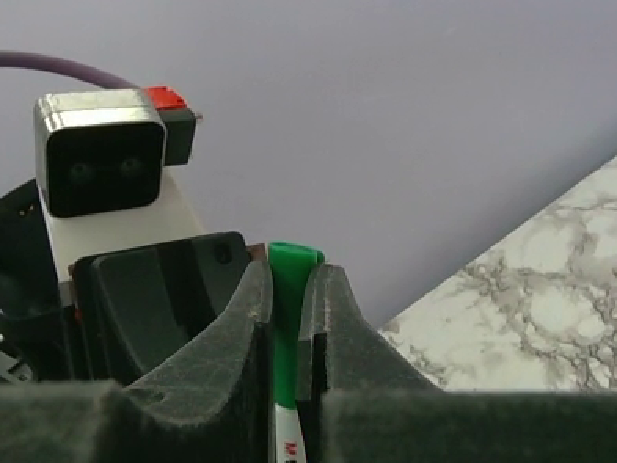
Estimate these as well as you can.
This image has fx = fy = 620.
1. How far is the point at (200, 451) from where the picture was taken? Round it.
2 in
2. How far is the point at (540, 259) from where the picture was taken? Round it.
27 in
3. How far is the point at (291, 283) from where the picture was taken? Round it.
5 in
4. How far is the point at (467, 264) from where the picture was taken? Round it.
32 in
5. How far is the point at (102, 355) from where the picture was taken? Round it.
8 in
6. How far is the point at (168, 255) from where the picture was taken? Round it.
9 in
